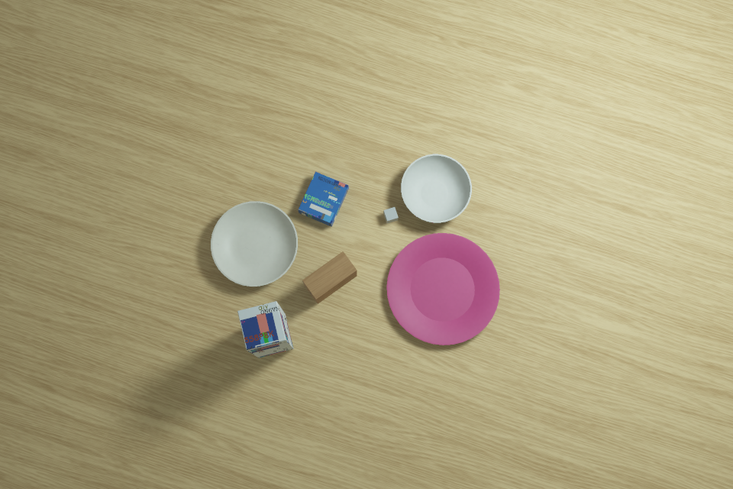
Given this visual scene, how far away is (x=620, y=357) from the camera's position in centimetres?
164.4

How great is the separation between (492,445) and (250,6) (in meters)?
1.01

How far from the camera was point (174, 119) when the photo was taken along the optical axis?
1727 millimetres

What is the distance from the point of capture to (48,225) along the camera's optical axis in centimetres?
168.0

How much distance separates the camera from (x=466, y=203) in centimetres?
166.1

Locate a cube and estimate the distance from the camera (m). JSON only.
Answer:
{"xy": [390, 215], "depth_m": 1.670}

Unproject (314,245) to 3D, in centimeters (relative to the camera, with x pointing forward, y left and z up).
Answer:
(167.9, 10.3, -0.2)

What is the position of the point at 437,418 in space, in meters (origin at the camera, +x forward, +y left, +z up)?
(1.617, -0.135, -0.328)

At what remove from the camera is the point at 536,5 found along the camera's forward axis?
1787mm

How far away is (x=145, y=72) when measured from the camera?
5.729 ft

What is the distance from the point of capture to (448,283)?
1.66 m

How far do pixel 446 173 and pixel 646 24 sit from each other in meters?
0.54

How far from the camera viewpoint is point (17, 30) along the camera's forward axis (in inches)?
69.32

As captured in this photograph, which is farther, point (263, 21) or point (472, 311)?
point (263, 21)

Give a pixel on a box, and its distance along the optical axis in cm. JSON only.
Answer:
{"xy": [265, 329], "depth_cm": 145.2}

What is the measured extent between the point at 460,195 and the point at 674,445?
2.043 ft

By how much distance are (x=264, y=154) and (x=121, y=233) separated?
321 millimetres
